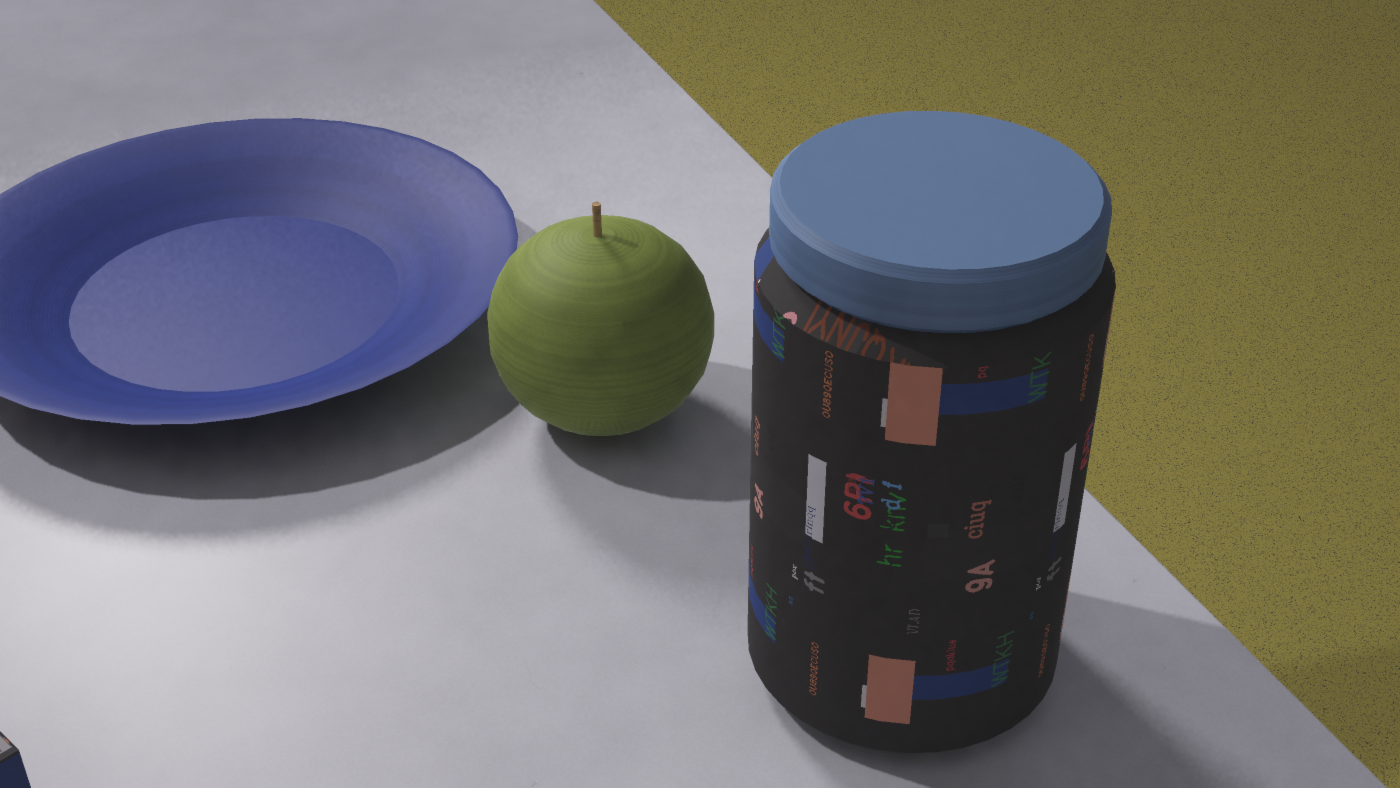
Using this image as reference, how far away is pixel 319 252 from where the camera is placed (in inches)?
24.08

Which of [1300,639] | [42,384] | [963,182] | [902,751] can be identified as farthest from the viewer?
[1300,639]

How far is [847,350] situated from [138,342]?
11.41 inches

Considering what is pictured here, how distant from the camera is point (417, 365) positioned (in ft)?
1.851

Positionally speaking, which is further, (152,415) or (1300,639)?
(1300,639)

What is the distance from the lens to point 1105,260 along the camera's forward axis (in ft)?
1.275

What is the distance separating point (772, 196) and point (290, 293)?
0.259 meters

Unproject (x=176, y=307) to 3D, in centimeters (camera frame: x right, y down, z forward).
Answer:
(-16.9, -2.8, 58.4)

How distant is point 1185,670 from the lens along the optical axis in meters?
0.455

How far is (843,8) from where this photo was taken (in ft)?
8.310

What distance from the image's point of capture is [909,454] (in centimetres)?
37.3

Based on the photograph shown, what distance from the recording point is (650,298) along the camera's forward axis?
0.500 meters

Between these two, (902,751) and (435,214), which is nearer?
(902,751)

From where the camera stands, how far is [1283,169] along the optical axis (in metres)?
2.153

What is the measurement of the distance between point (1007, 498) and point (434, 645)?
0.161m

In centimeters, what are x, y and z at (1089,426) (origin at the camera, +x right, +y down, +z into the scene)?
(8.5, 0.7, 39.4)

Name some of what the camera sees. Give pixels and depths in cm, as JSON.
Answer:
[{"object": "plate", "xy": [240, 269], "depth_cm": 60.3}]

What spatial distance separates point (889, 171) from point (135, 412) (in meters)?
0.245
